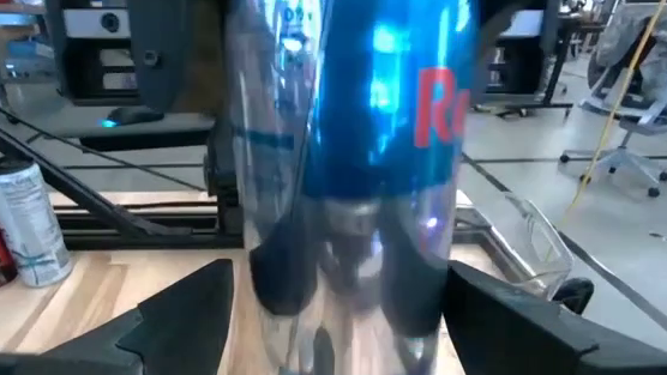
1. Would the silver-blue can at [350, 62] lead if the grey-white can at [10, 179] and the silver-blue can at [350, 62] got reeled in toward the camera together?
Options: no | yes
yes
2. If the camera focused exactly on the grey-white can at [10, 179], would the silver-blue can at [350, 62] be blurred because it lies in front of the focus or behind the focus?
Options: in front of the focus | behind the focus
in front of the focus
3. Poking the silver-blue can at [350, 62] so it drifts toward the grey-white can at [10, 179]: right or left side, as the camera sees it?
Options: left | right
right
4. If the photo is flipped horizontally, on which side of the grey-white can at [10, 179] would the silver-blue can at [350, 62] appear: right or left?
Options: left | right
left
